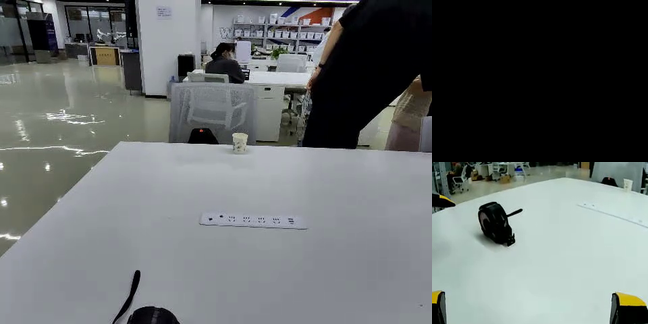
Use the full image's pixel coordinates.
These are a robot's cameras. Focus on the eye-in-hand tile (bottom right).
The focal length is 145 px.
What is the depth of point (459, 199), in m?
3.272
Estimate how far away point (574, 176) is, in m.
4.510
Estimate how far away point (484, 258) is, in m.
0.283
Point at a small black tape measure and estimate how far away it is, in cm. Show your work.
Pixel: (496, 223)
Edges: (493, 240), (501, 206)
Size in the image = sqrt((501 - 493)^2 + (240 - 206)^2) = 35 px
Actual size ≈ 8.3 cm
Distance from the camera = focal length * actual size / size in the image = 145 * 8.3 / 35 = 34.4 cm
